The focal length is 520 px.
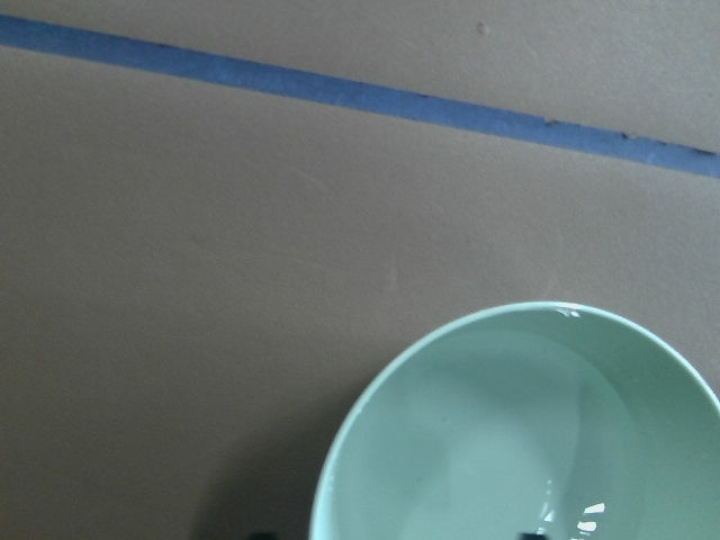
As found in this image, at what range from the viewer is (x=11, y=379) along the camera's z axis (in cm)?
16.1

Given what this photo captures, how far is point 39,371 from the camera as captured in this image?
162 mm

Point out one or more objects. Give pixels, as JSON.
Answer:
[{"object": "water", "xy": [529, 450]}]

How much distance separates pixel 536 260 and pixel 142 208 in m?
0.13

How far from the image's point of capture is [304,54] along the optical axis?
17.8cm

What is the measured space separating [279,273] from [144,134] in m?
0.06

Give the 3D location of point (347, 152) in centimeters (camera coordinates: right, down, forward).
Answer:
(-0.5, -4.1, 17.8)

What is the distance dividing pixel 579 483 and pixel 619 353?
4.6cm

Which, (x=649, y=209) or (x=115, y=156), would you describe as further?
(x=649, y=209)

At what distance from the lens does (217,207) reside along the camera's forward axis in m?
0.17

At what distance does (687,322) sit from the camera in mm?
191

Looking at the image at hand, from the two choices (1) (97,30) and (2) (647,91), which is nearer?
(1) (97,30)

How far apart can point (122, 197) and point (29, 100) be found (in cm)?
4.2

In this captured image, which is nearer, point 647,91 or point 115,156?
point 115,156

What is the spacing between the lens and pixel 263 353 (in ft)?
0.56

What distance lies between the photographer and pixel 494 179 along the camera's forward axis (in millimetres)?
185

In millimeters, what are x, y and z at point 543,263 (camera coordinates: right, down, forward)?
(65, -3, 185)

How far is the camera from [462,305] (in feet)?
0.59
